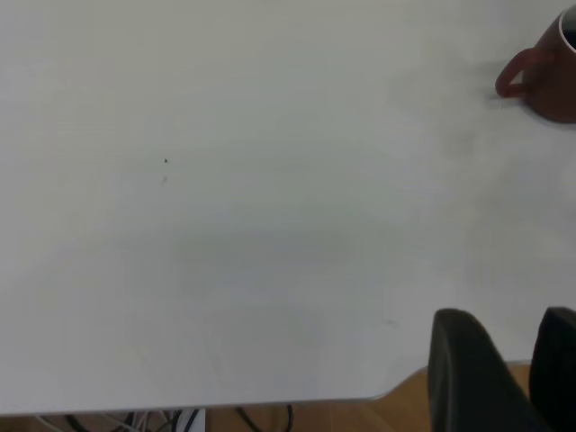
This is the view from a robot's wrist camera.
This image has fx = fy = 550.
How much distance separates the camera from the spot at (209, 105)? I need it in cm.
=> 57.7
How far away does the cup sit from the point where this was shot? I need it in cm. Not visible? Then just say "can't see it".
=> 52.8
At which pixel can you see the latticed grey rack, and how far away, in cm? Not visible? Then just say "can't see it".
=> can't see it
